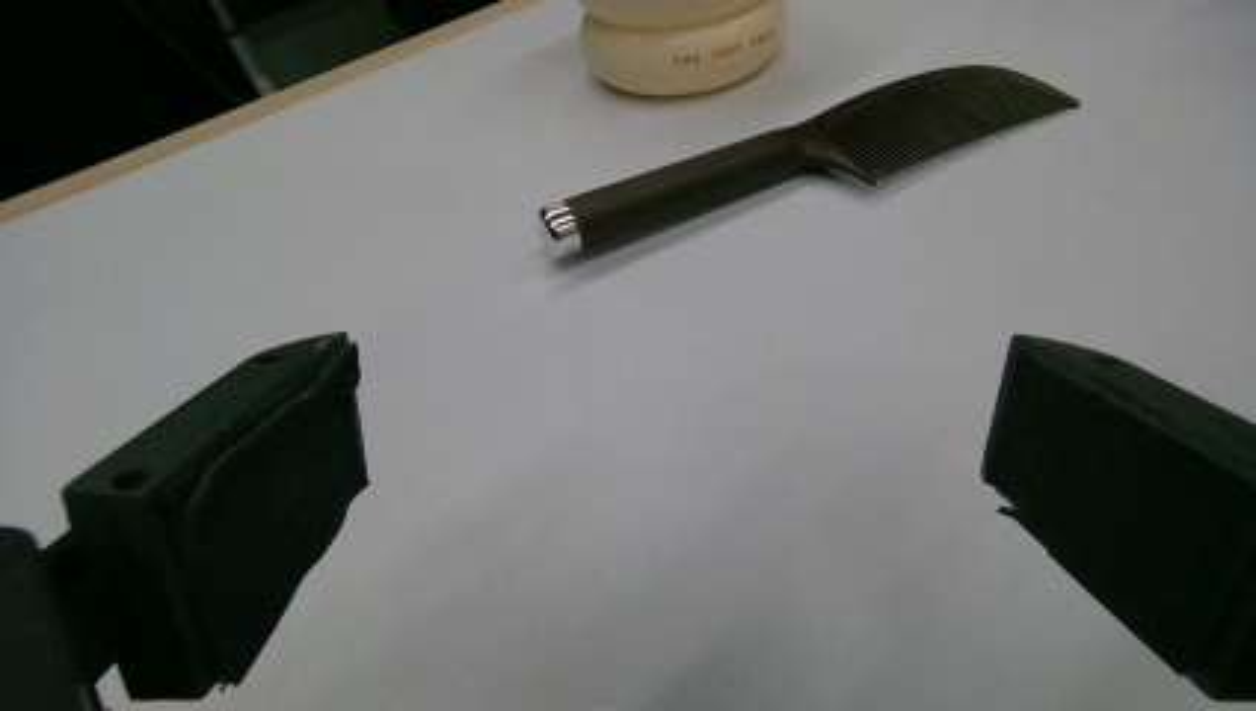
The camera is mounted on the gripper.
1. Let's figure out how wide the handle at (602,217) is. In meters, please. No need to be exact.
approx. 0.02 meters
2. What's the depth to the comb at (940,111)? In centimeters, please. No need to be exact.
approx. 26 centimeters
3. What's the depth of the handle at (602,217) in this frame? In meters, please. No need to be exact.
approx. 0.22 meters
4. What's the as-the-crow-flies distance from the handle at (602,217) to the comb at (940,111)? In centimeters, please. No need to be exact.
approx. 15 centimeters
